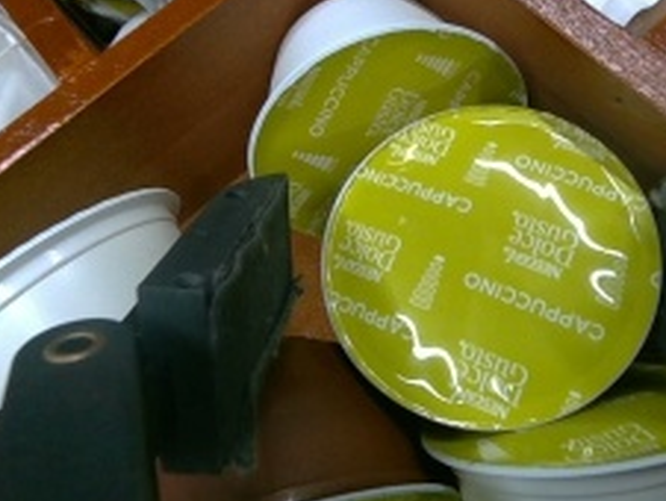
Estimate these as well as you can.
**Question:** From where this photo was taken, how far away is the capsule at (493, 266) in cm? Roughly is fine. Leave out the unit.
**Answer:** 10

**Question:** How much is the width of the capsule at (493, 266) in cm? Roughly is fine. Leave out the unit.
**Answer:** 5

